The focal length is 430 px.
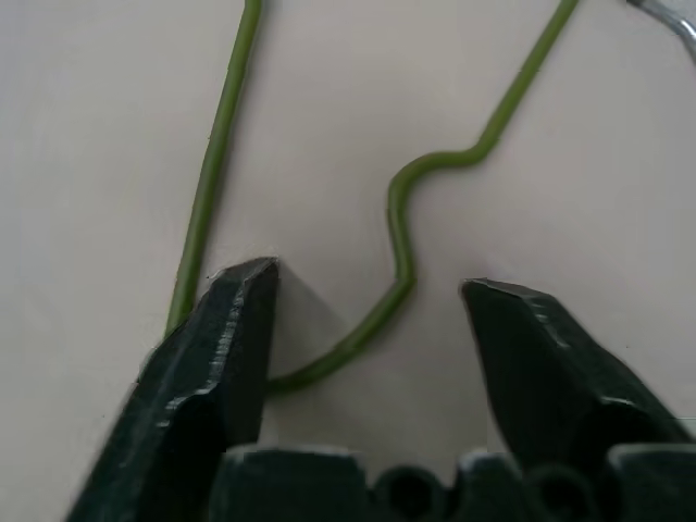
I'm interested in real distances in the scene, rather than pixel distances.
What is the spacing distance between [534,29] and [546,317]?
11.2 cm

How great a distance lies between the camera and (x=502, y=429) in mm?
81

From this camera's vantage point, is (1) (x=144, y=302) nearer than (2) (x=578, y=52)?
Yes

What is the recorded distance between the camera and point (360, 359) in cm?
10.3

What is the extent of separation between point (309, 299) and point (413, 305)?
0.026 metres

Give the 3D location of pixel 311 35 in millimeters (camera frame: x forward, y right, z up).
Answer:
(122, -9, 64)

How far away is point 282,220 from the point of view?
0.109 m

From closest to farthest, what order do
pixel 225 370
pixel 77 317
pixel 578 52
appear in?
pixel 225 370
pixel 77 317
pixel 578 52

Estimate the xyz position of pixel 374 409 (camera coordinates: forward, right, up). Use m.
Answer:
(0.100, 0.007, -0.035)

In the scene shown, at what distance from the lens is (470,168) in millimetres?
122

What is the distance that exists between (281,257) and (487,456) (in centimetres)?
6.4

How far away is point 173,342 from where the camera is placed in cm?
6.4

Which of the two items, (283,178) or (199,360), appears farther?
(283,178)

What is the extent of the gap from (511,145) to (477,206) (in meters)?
0.024

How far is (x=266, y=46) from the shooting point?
4.67 inches

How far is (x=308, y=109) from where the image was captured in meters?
0.117

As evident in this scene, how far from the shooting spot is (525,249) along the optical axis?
0.119m

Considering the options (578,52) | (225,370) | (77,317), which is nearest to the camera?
(225,370)

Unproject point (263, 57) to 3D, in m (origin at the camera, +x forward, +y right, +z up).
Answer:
(0.118, -0.022, 0.056)

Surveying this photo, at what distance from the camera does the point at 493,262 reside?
116 mm

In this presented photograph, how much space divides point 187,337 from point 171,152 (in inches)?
2.39
